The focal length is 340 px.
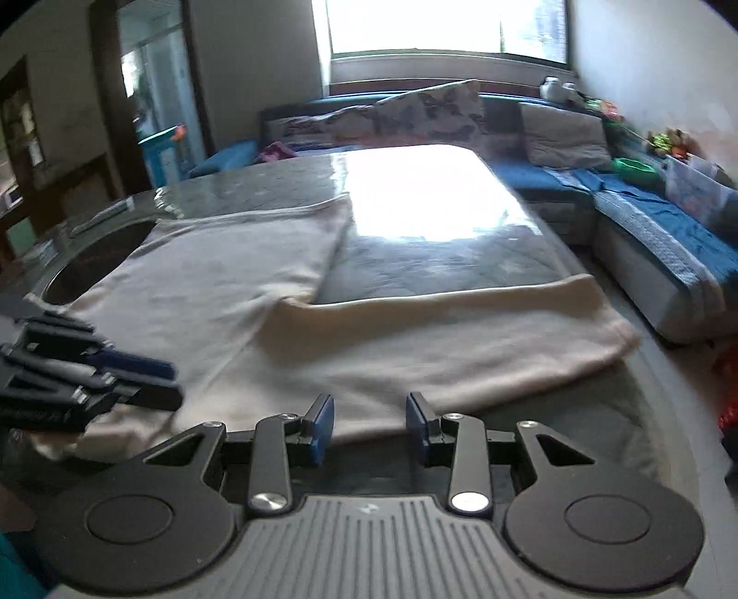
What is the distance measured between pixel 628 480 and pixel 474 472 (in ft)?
0.118

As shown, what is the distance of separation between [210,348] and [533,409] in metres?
0.211

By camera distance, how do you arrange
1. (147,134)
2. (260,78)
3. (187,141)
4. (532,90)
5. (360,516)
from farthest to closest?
(187,141) > (147,134) > (532,90) > (260,78) > (360,516)

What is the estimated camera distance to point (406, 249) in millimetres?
301

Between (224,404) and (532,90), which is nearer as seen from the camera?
(224,404)

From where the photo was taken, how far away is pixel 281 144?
151.5 cm

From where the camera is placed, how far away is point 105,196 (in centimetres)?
181.4

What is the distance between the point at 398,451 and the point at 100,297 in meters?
0.349

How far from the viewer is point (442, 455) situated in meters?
0.094

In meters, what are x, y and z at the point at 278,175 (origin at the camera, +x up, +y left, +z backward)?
(0.254, 0.163, -0.547)

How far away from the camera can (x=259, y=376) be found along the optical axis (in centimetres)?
19.7

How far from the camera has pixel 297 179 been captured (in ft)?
1.686

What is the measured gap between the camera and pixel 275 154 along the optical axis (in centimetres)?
149.1

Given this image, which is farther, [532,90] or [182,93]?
[182,93]

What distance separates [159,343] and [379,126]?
1782mm

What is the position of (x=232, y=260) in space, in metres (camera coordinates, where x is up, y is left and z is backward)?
(0.059, 0.136, -0.311)

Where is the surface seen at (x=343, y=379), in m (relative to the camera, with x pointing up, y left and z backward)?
(-0.034, 0.016, -0.194)

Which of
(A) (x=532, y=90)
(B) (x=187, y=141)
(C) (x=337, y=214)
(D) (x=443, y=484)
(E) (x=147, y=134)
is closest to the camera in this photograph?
(D) (x=443, y=484)

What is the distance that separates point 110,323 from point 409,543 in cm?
33.2

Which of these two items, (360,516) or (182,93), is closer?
(360,516)

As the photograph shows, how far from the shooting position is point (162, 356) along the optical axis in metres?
0.216

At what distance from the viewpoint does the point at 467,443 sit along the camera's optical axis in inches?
3.26

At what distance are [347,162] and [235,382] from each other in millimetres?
489
